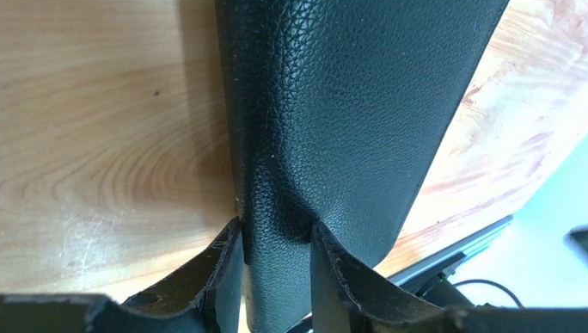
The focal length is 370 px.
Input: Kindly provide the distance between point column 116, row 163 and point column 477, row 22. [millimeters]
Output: 125 millimeters.
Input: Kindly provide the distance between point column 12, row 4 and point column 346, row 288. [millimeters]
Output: 87 millimeters.
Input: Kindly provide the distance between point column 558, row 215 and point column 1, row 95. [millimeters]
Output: 786 millimeters.
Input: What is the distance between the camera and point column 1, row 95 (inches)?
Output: 3.0 inches.
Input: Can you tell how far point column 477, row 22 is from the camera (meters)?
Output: 0.129 meters.
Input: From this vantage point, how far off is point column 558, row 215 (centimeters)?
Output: 65.4 centimeters.
